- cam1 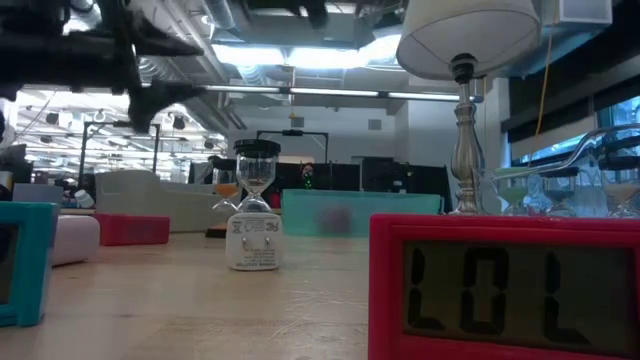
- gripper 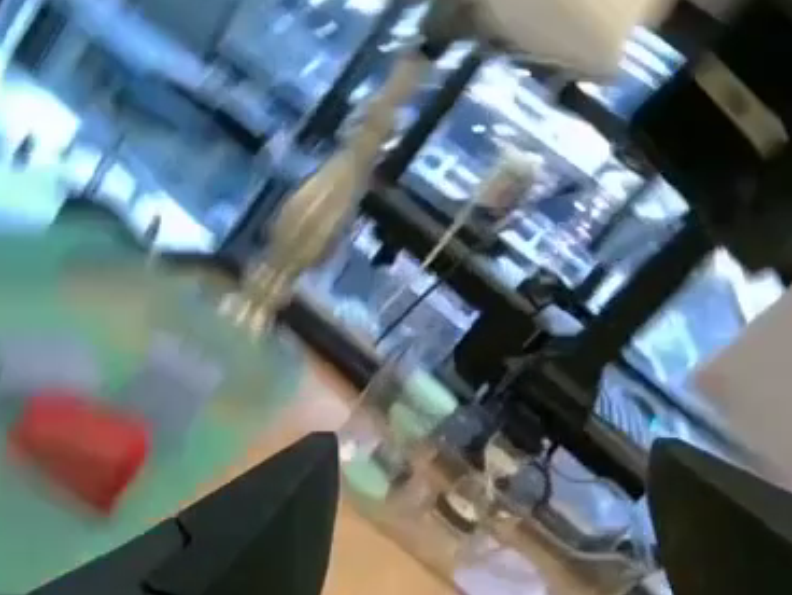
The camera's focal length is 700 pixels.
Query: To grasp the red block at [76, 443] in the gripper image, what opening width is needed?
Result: I'd say 0.061 m.
